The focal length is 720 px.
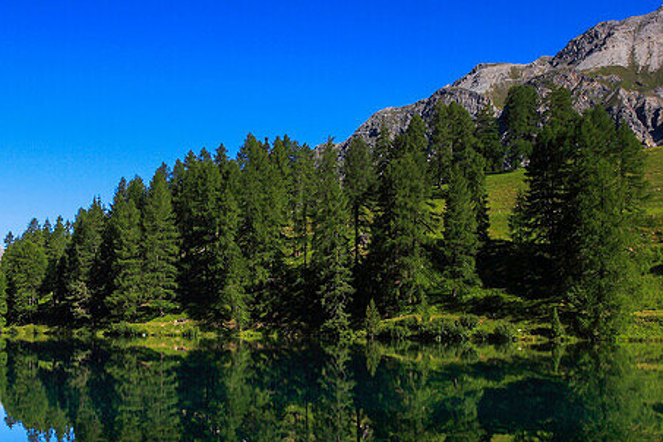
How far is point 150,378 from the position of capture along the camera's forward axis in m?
43.1

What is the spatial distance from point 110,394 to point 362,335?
43761 millimetres

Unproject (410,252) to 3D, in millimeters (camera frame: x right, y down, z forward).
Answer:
(7690, 3644, 76320)

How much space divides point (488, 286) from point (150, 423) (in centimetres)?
5793

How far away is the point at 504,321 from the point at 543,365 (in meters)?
23.1

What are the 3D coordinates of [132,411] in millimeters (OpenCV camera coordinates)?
(-8746, 8422, 30035)

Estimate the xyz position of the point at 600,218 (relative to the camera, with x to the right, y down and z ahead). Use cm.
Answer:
(2246, 35, 6649)

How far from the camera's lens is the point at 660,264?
78731 mm

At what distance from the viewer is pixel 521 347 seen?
64505 millimetres

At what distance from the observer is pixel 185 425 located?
26.4 meters

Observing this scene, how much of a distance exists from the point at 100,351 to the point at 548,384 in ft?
146

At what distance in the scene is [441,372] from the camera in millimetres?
45494

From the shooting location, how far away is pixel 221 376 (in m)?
43.1

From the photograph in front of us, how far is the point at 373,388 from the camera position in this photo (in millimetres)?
37115

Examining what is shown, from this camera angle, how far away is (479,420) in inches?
1091

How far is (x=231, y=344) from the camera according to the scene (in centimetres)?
7460

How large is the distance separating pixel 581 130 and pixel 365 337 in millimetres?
28768

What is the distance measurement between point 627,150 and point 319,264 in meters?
34.8
